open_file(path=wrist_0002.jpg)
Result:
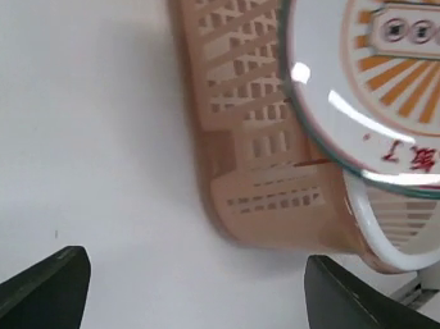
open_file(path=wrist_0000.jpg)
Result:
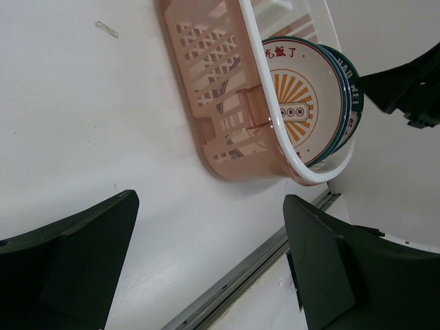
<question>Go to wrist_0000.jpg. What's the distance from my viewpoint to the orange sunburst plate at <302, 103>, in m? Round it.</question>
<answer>0.39 m</answer>
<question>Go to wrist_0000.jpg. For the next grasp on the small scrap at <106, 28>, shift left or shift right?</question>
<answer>Left</answer>
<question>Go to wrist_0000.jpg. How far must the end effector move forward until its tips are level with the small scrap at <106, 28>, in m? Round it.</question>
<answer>0.28 m</answer>
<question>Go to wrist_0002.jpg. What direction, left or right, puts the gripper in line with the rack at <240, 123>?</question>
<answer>Right</answer>
